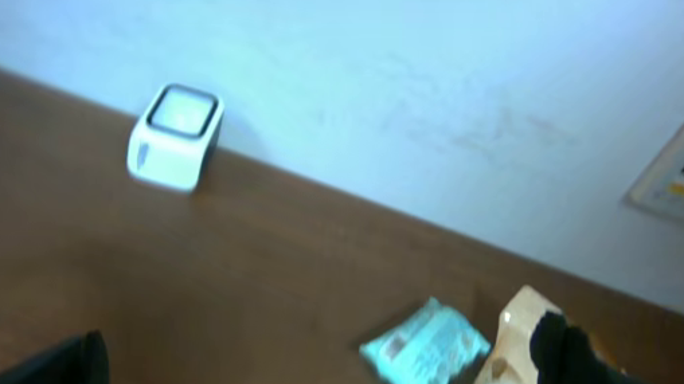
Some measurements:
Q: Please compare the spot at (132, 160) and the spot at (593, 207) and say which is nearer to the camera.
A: spot at (132, 160)
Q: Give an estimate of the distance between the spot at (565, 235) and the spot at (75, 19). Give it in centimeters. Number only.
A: 75.7
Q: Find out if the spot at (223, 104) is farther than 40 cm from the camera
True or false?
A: true
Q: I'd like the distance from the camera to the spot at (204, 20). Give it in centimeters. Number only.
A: 56.5
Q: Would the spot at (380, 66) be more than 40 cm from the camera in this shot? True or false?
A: true
